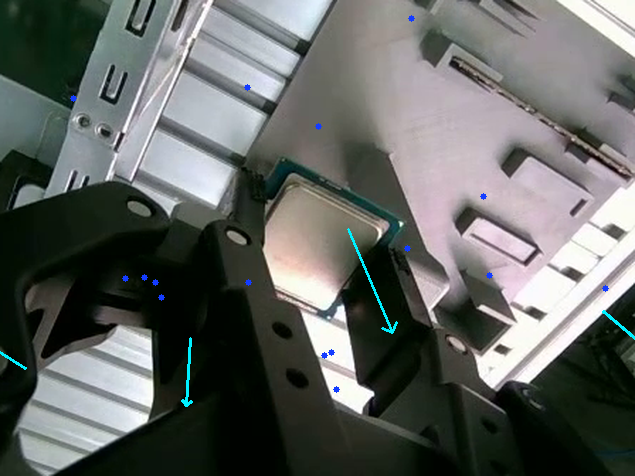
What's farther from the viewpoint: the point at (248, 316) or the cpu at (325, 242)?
The cpu at (325, 242).
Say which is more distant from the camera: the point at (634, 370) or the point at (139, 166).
The point at (634, 370).
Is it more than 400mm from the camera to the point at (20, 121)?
No.
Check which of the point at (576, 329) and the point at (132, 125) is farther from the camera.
The point at (576, 329).
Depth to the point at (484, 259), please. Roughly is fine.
400mm.
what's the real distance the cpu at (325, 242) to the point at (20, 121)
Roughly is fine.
114mm.
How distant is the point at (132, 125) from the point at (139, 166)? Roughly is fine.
189mm.
